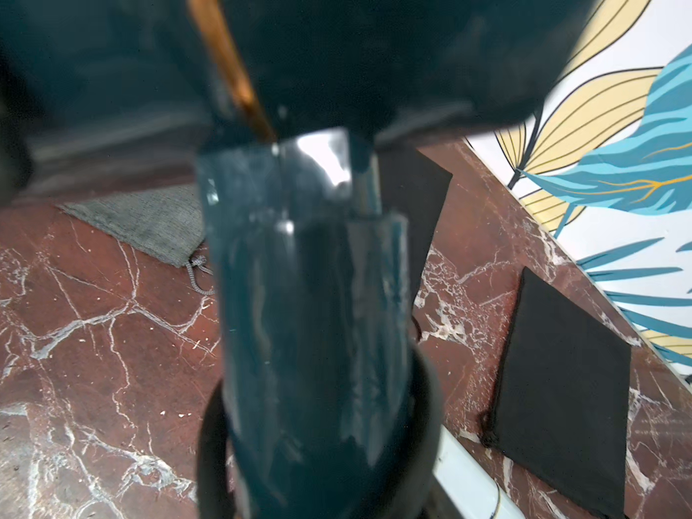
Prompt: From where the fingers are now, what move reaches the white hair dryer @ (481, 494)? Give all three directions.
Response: 13.0 centimetres to the right, 19.8 centimetres down, 13.2 centimetres forward

